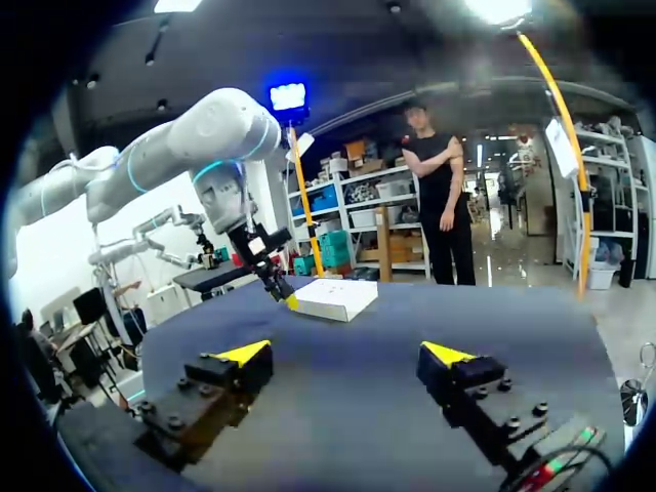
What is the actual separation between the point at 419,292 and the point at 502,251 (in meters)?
3.61

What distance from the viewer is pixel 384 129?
2.94 meters

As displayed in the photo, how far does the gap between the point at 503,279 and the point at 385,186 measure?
6.323 feet

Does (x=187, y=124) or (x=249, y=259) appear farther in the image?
(x=249, y=259)

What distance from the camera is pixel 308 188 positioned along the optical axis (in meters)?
3.49

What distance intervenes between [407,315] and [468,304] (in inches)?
5.77

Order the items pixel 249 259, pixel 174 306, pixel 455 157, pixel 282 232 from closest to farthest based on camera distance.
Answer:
pixel 249 259, pixel 282 232, pixel 455 157, pixel 174 306

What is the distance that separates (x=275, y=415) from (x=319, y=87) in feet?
11.05

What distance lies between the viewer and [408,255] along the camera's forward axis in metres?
2.78

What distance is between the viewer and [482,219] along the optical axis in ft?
14.90

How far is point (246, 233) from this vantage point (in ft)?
1.19

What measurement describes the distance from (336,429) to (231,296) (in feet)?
2.51

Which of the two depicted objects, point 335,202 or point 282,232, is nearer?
point 282,232

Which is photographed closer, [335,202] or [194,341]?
[194,341]

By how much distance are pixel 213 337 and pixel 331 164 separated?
291.6 centimetres

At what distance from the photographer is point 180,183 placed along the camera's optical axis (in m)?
2.46

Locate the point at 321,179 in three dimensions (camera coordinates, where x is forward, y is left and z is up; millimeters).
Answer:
(3320, 352, 1355)

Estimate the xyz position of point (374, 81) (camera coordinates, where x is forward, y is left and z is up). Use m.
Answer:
(2.151, -0.437, 2.498)

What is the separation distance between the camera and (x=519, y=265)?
229.3 centimetres

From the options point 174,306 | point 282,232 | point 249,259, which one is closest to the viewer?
point 249,259

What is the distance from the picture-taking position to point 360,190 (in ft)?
9.43

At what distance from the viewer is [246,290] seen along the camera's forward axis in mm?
864

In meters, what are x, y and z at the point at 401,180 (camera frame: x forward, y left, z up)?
(2.659, -0.782, 1.097)
